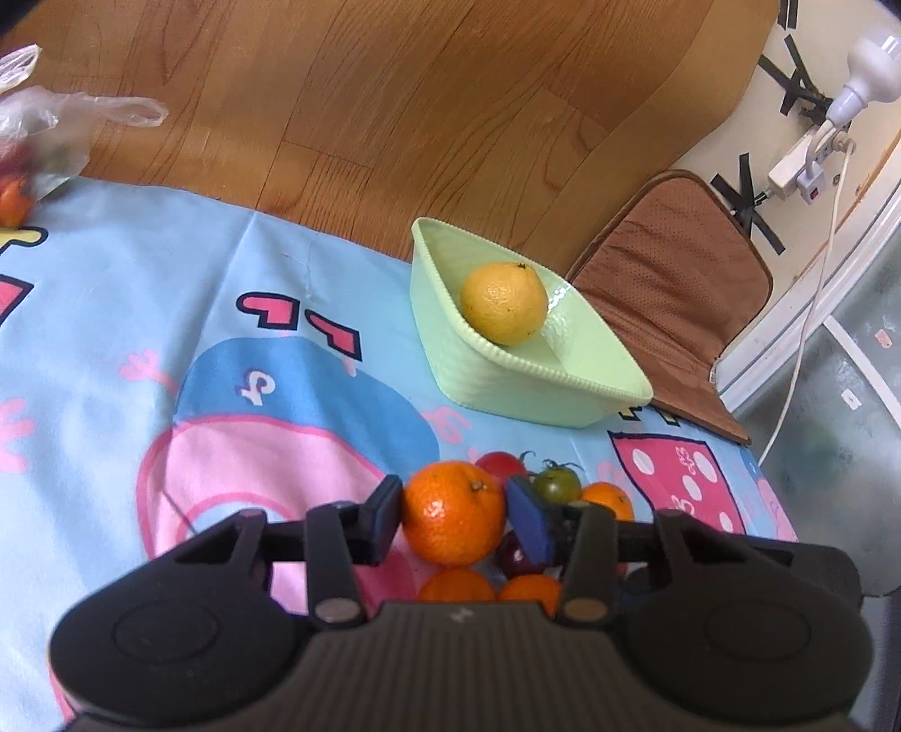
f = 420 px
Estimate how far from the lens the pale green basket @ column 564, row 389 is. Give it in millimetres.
231 millimetres

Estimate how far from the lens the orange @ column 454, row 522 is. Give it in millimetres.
133 millimetres

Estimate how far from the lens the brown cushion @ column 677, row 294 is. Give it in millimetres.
492 millimetres

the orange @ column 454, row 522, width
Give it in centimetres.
3.5 centimetres

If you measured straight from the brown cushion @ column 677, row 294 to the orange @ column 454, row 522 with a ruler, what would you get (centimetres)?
48.9 centimetres

